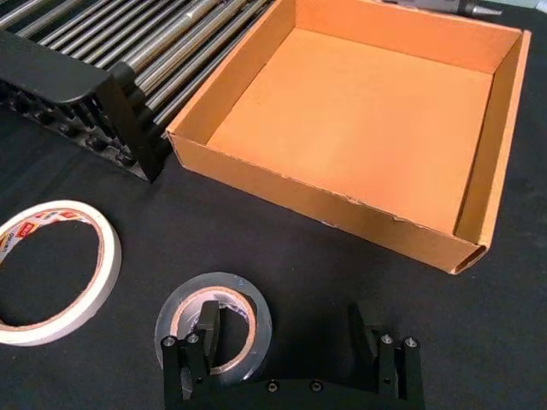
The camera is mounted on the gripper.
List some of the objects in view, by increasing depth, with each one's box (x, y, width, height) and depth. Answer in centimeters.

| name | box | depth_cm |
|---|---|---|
| clear tape roll | [155, 272, 117, 114] | 18.1 |
| white tape roll | [0, 201, 121, 145] | 19.9 |
| metal roller conveyor | [123, 0, 97, 73] | 20.1 |
| metal roller conveyor | [127, 4, 98, 102] | 20.7 |
| metal roller conveyor | [136, 0, 111, 95] | 22.1 |
| metal roller conveyor | [145, 0, 123, 111] | 22.8 |
| orange cardboard box | [168, 0, 362, 273] | 26.3 |
| metal roller conveyor | [83, 0, 103, 63] | 31.1 |
| metal roller conveyor | [69, 1, 85, 58] | 32.3 |
| metal roller conveyor | [60, 0, 87, 55] | 34.0 |
| metal roller conveyor | [48, 0, 77, 50] | 34.8 |

